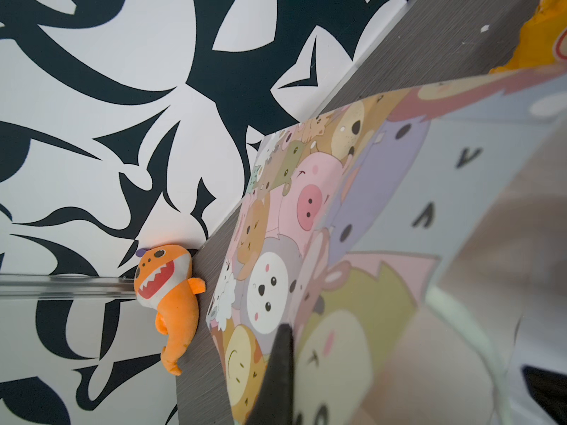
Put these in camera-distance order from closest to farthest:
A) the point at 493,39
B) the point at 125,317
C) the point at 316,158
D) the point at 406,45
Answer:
the point at 316,158, the point at 493,39, the point at 406,45, the point at 125,317

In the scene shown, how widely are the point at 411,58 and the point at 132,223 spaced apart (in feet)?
1.756

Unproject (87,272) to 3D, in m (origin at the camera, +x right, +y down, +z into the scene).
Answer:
(-0.424, 0.120, 0.537)

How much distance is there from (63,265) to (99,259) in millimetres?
58

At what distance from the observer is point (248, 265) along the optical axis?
0.614 ft

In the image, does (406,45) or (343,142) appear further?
(406,45)

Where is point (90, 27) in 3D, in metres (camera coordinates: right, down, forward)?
(-0.210, -0.189, 0.260)

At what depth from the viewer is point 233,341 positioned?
17.5 cm

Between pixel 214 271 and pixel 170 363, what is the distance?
0.169 metres

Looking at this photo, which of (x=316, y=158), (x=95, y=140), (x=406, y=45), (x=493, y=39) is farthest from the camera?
(x=95, y=140)

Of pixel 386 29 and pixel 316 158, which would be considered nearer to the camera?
pixel 316 158

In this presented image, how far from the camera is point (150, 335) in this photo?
0.588 meters

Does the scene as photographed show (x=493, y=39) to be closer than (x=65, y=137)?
Yes

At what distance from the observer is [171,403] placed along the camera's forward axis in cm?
54.1

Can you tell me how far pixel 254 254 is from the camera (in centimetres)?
18.4

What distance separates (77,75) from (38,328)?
1.504ft

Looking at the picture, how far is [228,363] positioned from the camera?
0.174 metres

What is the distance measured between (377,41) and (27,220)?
61.2 cm

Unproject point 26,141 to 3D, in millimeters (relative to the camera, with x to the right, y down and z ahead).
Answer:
(-335, -87, 320)

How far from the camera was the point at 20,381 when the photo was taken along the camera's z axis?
1.402 feet

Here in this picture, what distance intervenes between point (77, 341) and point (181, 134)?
453 millimetres

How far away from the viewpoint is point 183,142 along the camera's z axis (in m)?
0.391

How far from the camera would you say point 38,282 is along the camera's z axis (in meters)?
0.495
